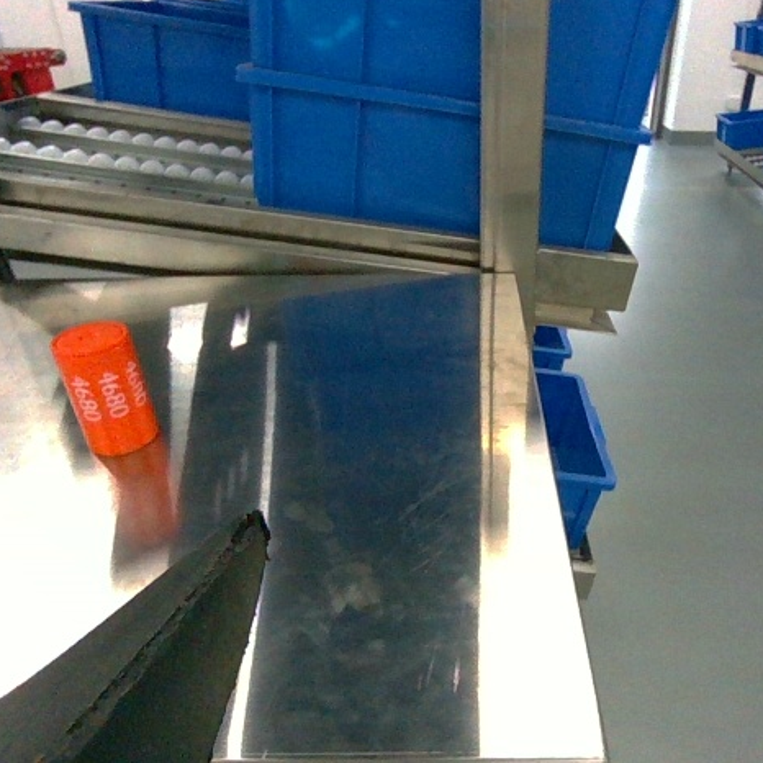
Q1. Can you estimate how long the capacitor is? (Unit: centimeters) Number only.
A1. 9.5

